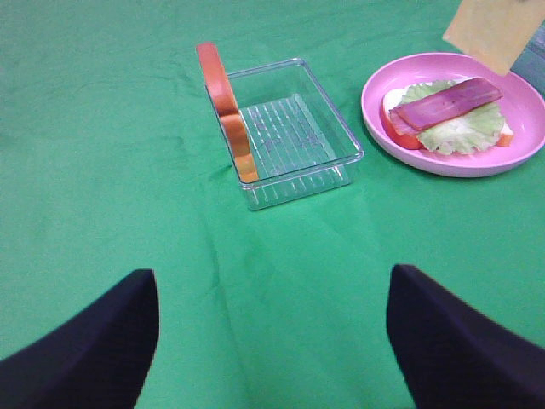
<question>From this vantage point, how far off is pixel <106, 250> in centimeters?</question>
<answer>42.4</answer>
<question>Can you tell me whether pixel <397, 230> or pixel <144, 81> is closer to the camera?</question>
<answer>pixel <397, 230></answer>
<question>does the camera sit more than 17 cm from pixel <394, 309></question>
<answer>Nope.</answer>
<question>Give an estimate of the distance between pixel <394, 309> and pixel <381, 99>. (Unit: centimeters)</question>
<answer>46.2</answer>
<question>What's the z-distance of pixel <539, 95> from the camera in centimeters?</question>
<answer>49.7</answer>
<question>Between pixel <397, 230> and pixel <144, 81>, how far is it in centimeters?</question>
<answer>41.2</answer>
